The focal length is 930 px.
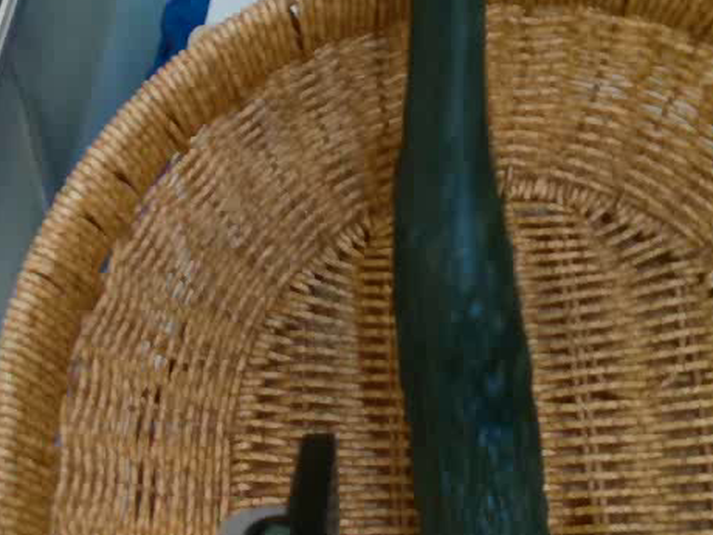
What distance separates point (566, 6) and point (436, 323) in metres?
0.105

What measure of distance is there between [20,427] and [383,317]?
11.8 cm

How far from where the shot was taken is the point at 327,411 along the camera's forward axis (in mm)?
297

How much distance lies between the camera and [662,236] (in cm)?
29.9

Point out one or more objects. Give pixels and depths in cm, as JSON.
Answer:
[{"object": "basket", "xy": [165, 390], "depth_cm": 28.5}, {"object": "cucumber", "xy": [465, 314], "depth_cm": 24.3}]

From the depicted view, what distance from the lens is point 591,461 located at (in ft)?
0.918

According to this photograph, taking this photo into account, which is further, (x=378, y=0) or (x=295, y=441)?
(x=295, y=441)

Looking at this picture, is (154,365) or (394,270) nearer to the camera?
(394,270)

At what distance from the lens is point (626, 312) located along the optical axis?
0.966 ft

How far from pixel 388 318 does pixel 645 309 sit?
3.19 inches

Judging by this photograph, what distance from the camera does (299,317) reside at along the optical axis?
1.012ft

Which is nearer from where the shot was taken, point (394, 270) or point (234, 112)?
point (394, 270)

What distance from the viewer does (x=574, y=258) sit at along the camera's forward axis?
0.303 m

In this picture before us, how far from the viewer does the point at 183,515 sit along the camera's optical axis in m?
0.280

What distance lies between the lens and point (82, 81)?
2.218 feet

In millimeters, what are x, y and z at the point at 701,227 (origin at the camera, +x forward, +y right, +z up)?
(295, 108, 13)

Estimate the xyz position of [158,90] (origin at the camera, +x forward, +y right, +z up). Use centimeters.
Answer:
(26.4, -5.5, 4.9)

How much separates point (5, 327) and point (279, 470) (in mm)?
94
